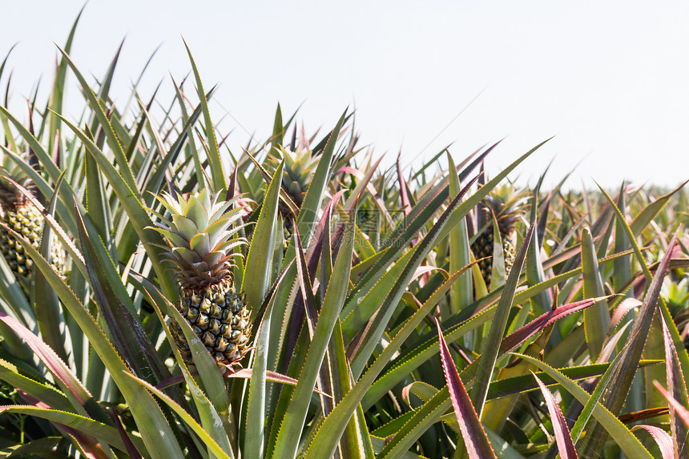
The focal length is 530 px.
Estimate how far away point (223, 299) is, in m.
0.886
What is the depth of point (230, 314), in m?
0.876
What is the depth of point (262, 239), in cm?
90.6
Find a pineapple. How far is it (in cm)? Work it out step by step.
Location: (207, 273)
Opposite edges: (192, 195), (223, 363)
Size in pixels = √((223 - 192)² + (363 - 195)²) = 171 px
Actual size ≈ 28.7 cm
Depth = focal length · actual size / size in pixels = 530 · 28.7 / 171 = 89.0 cm
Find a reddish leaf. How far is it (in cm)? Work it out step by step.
Location: (544, 322)
Opposite edges: (500, 346), (606, 296)
Size in pixels = √((606 - 500)² + (346 - 296)²) = 117 px
Actual size ≈ 22.4 cm
Depth = focal length · actual size / size in pixels = 530 · 22.4 / 117 = 101.5 cm
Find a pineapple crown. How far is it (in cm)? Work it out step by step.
Location: (200, 237)
Opposite edges: (191, 195), (210, 284)
Size in pixels = √((210 - 191)² + (284 - 195)²) = 91 px
Actual size ≈ 15.5 cm
Depth = focal length · actual size / size in pixels = 530 · 15.5 / 91 = 90.3 cm
